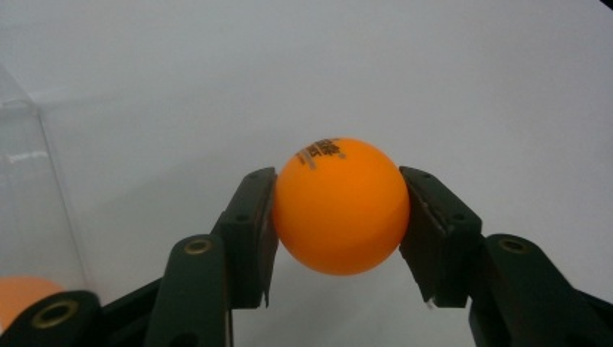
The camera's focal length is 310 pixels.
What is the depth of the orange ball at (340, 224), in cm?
7.2
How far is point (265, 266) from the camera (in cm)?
7.9
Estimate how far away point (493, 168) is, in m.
0.22
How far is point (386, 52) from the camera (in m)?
0.25
